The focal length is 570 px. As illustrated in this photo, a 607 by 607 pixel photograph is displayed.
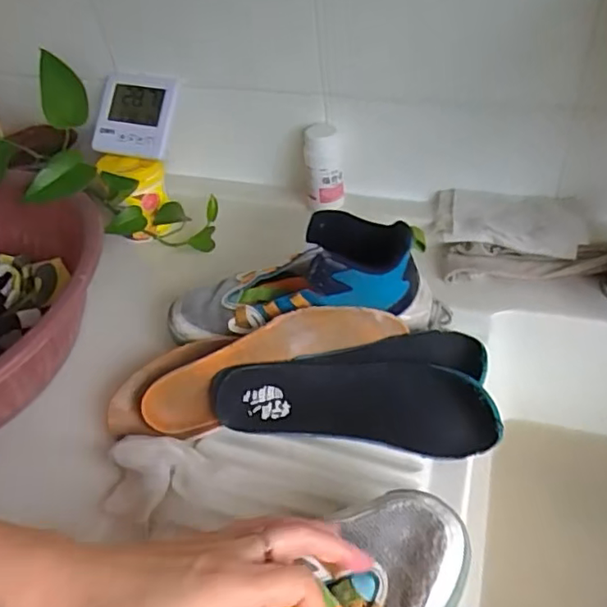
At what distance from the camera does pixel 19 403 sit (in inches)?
19.25

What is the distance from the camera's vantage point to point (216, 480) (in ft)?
1.501

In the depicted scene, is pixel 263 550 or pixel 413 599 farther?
pixel 413 599

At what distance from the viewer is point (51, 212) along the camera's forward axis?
0.659 metres

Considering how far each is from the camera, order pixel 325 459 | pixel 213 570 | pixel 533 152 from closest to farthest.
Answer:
pixel 213 570
pixel 325 459
pixel 533 152

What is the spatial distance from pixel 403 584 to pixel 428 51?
0.462 meters

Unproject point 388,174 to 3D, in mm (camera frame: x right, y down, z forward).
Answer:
(117, -178, 771)

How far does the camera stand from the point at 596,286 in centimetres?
57.4

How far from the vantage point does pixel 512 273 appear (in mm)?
593

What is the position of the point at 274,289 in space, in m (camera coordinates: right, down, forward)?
(-0.027, -0.014, 0.550)

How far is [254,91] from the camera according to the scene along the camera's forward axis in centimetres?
67.5

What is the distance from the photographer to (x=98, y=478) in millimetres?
481

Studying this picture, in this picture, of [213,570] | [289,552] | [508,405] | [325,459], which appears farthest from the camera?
[508,405]

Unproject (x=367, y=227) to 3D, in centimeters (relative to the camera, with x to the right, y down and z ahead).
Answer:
(5.8, -6.9, 50.8)

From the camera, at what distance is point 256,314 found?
0.513 m

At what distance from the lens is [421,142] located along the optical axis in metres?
0.705

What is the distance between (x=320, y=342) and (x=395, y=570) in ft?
0.650

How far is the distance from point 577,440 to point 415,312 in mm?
248

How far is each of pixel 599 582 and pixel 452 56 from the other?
520 millimetres

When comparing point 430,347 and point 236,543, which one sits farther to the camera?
point 430,347

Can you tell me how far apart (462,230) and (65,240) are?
446 millimetres

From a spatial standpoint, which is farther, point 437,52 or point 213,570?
point 437,52

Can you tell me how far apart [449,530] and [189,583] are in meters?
0.163
